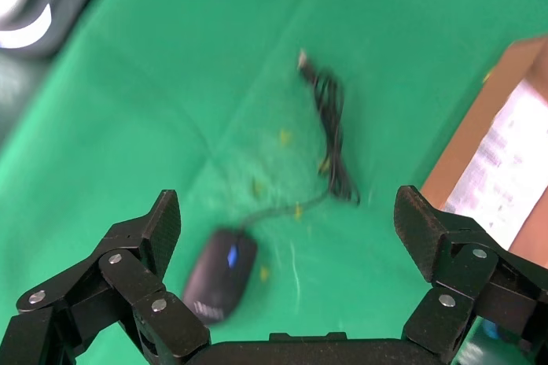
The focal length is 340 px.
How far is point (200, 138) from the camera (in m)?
0.31
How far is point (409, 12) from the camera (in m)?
0.34
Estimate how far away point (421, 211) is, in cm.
12.7
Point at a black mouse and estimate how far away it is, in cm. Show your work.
Position in the image: (215, 288)
Edge pixels: (196, 264), (244, 287)
Span in the image = √((244 - 196)² + (287 - 264)²) = 53 px
Actual span ≈ 5.3 cm
Distance = focal length · actual span / span in the image = 340 · 5.3 / 53 = 34.0 cm
